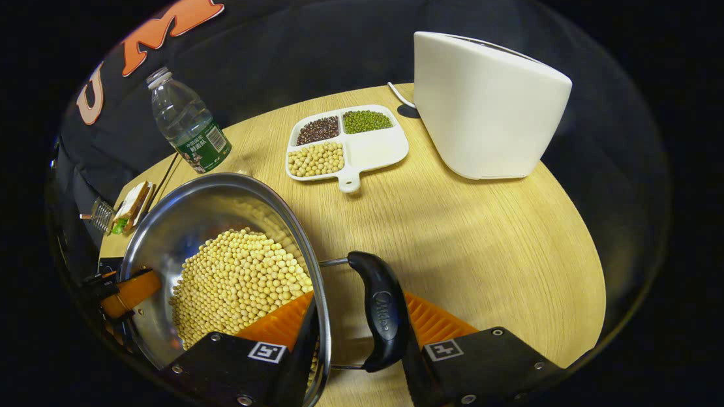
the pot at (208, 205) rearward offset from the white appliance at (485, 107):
4.9 cm
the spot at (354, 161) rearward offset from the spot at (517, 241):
7.7 cm
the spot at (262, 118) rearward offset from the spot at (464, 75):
28.6 cm
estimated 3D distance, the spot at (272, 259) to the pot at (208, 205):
9.5 cm
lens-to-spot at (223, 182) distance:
15.6 cm
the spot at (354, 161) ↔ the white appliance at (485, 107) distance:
15.1 cm
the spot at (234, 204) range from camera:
17.1 cm
